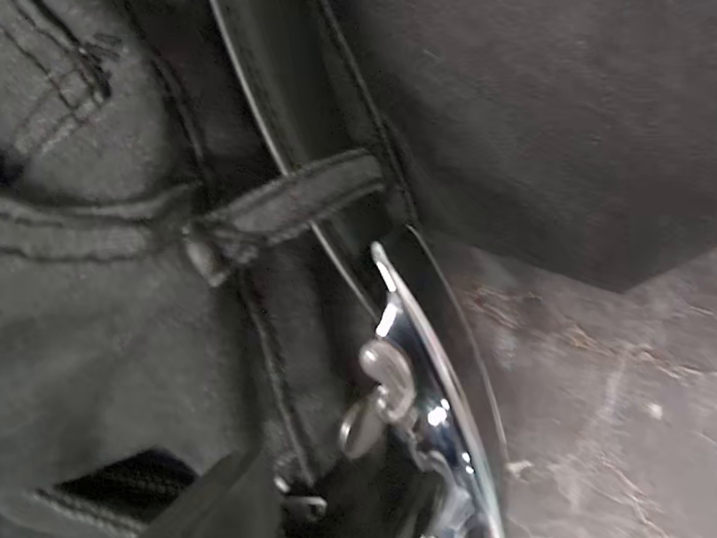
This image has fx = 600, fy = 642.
* **front-most of point (562, 370), point (106, 211):** Point (106, 211).
* **farther from viewpoint point (111, 124) vs point (682, 349):** Point (682, 349).
* **point (667, 489) depth from viewpoint:** 18.8 cm.
* **straight-line distance point (667, 489) to point (55, 233):** 18.3 cm.
* **point (80, 97) range from camera:** 13.9 cm.
* **point (55, 233) distance to camera:** 13.8 cm.
